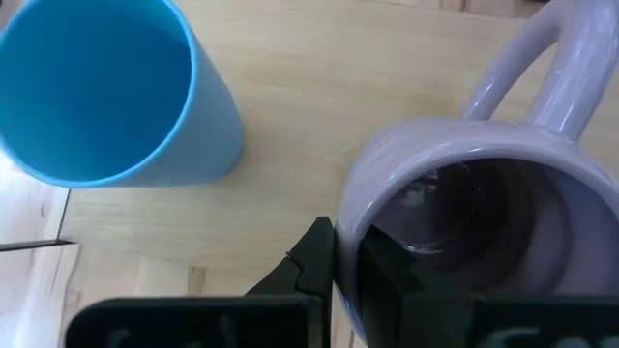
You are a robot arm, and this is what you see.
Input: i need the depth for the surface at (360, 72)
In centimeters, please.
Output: about 21.6 cm
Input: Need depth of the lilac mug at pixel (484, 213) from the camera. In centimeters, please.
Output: about 13.9 cm
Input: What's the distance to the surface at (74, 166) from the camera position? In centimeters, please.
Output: about 12.9 cm
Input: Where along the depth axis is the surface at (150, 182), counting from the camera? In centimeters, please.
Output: about 13.6 cm
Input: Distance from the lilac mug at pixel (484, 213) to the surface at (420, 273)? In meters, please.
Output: about 0.089 m
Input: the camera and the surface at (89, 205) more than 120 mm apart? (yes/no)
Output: yes
